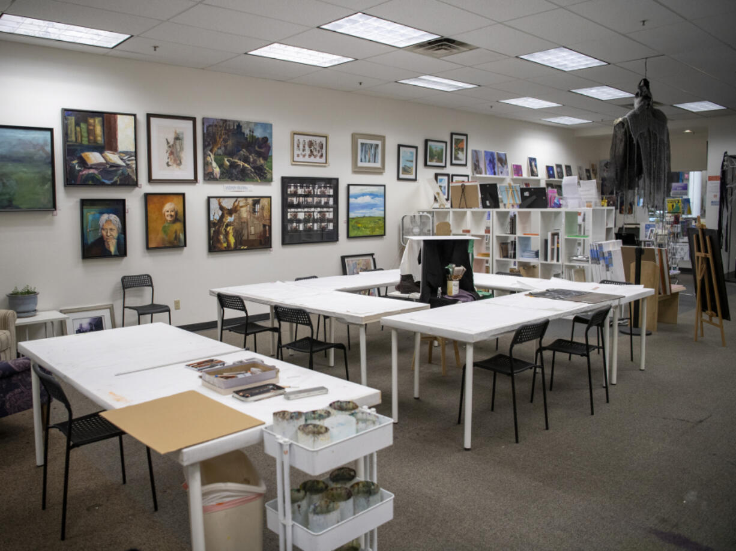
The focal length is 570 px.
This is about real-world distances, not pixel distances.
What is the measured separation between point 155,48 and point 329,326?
3.75 metres

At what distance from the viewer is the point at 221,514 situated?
2008 millimetres

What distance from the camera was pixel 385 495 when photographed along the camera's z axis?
204 cm

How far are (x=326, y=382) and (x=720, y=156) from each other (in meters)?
11.2

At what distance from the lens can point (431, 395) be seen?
4648mm

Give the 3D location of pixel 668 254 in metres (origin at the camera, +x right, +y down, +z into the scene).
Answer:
(4.38, -0.30, 8.25)

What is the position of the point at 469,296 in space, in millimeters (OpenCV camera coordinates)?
(895, 182, 4973)

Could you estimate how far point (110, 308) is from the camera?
20.5 ft

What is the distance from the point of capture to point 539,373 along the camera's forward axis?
523 cm

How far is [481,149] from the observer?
10391mm

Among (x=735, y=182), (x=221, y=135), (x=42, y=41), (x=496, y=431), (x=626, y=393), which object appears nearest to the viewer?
(x=496, y=431)

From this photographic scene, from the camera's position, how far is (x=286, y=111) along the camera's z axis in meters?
7.56

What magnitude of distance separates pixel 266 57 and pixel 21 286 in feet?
11.6

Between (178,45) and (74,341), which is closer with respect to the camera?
(74,341)

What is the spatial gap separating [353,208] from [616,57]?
3947 millimetres

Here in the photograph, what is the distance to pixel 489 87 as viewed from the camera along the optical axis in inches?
315

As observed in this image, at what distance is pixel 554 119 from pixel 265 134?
6.36 meters

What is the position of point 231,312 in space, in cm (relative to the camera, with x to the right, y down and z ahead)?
(-180, 49, 747)

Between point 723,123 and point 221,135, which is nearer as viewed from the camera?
point 221,135

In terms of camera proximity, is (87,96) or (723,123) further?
(723,123)

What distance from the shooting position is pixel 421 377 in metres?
5.14

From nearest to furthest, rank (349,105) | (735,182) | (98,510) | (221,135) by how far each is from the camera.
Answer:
1. (98,510)
2. (221,135)
3. (349,105)
4. (735,182)

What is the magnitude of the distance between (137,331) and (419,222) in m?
6.21
